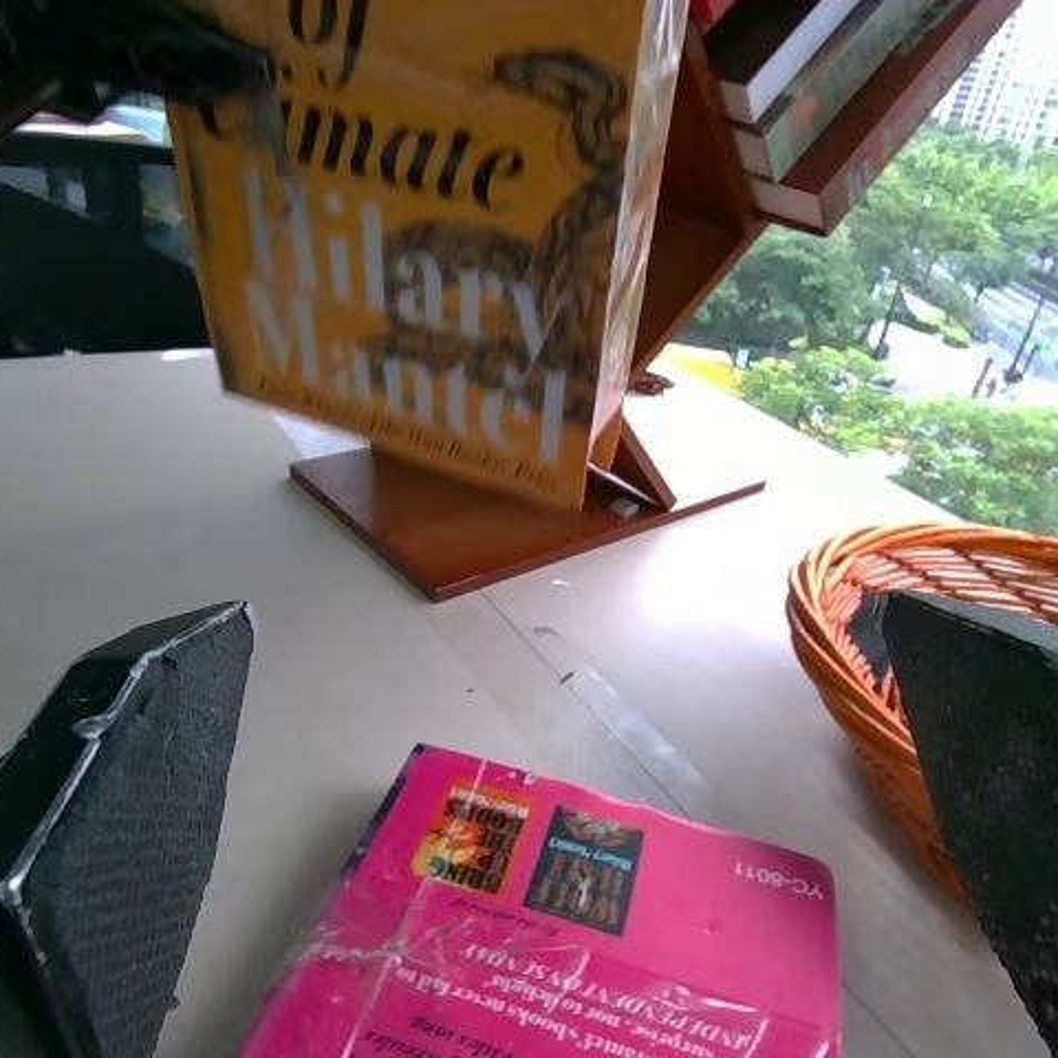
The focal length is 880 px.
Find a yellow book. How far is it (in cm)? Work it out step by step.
Pixel: (419, 274)
Endpoints: (181, 182), (645, 256)
Apparent span = sqrt((645 - 181)^2 + (256 - 182)^2) = 470 px
Actual span ≈ 16.1 cm
Distance = focal length * actual span / apparent span = 880 * 16.1 / 470 = 30.1 cm
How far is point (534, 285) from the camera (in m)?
0.268
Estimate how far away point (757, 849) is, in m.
0.300
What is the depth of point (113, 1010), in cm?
6.5
